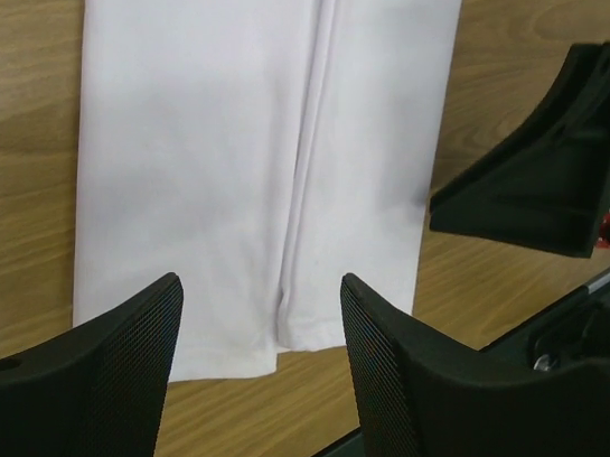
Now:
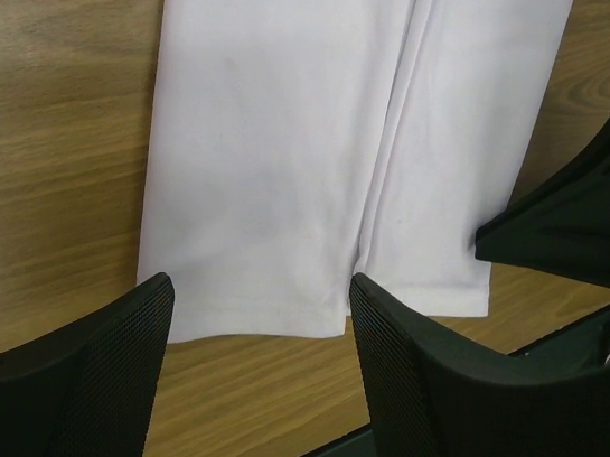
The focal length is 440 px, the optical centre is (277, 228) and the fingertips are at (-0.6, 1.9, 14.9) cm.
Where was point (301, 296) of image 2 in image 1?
[233, 341]
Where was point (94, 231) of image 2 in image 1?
[32, 308]
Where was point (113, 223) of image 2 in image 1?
[49, 299]
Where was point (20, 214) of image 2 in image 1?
out of view
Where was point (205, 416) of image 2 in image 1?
out of view
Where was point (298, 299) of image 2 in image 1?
[230, 344]
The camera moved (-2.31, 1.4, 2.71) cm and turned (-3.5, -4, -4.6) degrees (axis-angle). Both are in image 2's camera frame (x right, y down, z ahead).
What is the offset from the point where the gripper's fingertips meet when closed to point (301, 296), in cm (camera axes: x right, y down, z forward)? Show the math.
Match in image 1: (233, 341)
Lens distortion: small
Without the rotation = (233, 341) rotated by (3.5, 4, 4.6) degrees = (257, 310)
Shift in x = 257 - 301 = -44 px
Pixels from centre = 257 - 277 = -20 px
Depth = (focal length × move right - pixels from centre × move ahead) / shift = (440 × (-2.31) - (-20) × 2.71) / (-44) = (-1016.4 - (-54.2)) / (-44) = -962.2 / (-44) = 21.9 cm
Right of the camera = (x - centre x) × depth / focal length = (301 - 277) × 21.9 / 440 = 1.2 cm
Down from the camera = (y - centre y) × depth / focal length = (296 - 228) × 21.9 / 440 = 3.4 cm
From the fingertips = (right, down, depth) - fingertips = (1.2, 3.4, 21.9) - (-0.6, 1.9, 14.9) = (1.8, 1.5, 7.0) cm
Between the fingers? no
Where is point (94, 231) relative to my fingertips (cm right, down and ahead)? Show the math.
Match in image 1: (32, 308)
Lens distortion: small
Without the rotation = (32, 308) rotated by (3.5, 4, 4.6) degrees = (68, 260)
Shift in y = 260 - 231 = 29 px
Pixels from centre = 260 - 228 = 32 px
Depth = (focal length × move down - pixels from centre × move ahead) / shift = (440 × 1.4 - 32 × 2.71) / 29 = (616 - 86.72) / 29 = 529.28 / 29 = 18.3 cm
Right of the camera = (x - centre x) × depth / focal length = (94 - 277) × 18.3 / 440 = -7.6 cm
Down from the camera = (y - centre y) × depth / focal length = (231 - 228) × 18.3 / 440 = 0.1 cm
From the fingertips = (right, down, depth) - fingertips = (-7.6, 0.1, 18.3) - (-0.6, 1.9, 14.9) = (-7.0, -1.8, 3.4) cm
Between the fingers? no
